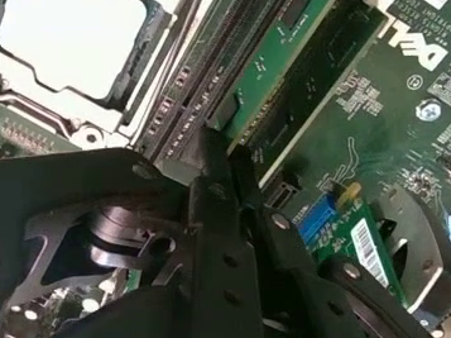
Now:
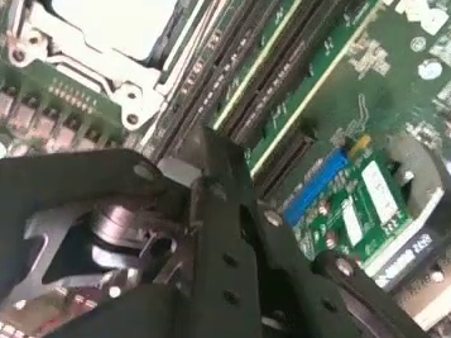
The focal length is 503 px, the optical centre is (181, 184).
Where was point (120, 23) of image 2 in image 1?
[74, 59]
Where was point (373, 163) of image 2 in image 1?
[362, 221]
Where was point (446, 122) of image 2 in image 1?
[447, 168]
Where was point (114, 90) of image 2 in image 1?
[72, 131]
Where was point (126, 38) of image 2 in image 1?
[83, 75]
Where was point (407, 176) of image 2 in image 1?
[399, 243]
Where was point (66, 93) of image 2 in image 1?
[19, 134]
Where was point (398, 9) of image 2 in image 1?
[392, 43]
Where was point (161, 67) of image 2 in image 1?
[123, 107]
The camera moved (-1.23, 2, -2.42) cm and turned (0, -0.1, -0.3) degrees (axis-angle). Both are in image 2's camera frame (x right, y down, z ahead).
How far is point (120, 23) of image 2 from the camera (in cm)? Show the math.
In image 1: (74, 59)
Lens distortion: small
Without the rotation = (74, 59) rotated by (0, 0.1, 0.3) degrees = (76, 58)
Shift in x = 76 - 120 = -44 px
Pixels from centre = 76 - 181 = -105 px
Depth = (focal length * move right - pixels from centre * move ahead) / shift = (503 * (-1.23) - (-105) * (-2.42)) / (-44) = (-618.69 - 254.1) / (-44) = -872.79 / (-44) = 19.8 cm
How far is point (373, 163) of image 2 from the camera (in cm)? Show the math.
In image 1: (362, 221)
Lens distortion: small
Without the rotation = (362, 221) rotated by (0, 0.1, 0.3) degrees = (363, 222)
Shift in y = 222 - 163 = 59 px
Pixels from centre = 222 - 184 = 38 px
Depth = (focal length * move down - pixels from centre * move ahead) / shift = (503 * 2 - 38 * (-2.42)) / 59 = (1006 - (-91.96)) / 59 = 1097.96 / 59 = 18.6 cm
